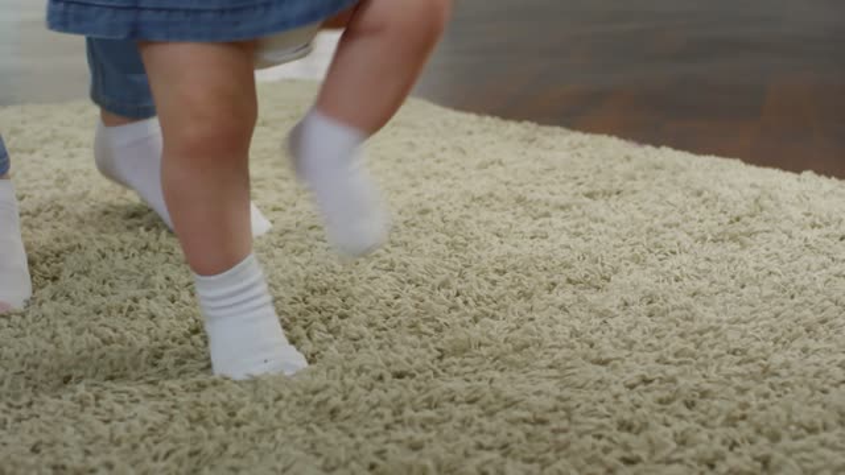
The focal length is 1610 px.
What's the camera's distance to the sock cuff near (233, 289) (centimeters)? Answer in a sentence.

The estimated depth of the sock cuff near (233, 289) from the camera is 133.7 centimeters.

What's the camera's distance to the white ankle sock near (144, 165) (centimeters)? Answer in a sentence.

The estimated depth of the white ankle sock near (144, 165) from the camera is 180.4 centimeters.

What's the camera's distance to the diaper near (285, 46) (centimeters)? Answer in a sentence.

The estimated depth of the diaper near (285, 46) from the camera is 128.8 centimeters.

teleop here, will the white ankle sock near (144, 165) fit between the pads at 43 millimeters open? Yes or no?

no

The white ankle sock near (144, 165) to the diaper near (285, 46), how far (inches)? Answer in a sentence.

The straight-line distance between the white ankle sock near (144, 165) and the diaper near (285, 46) is 22.0 inches.

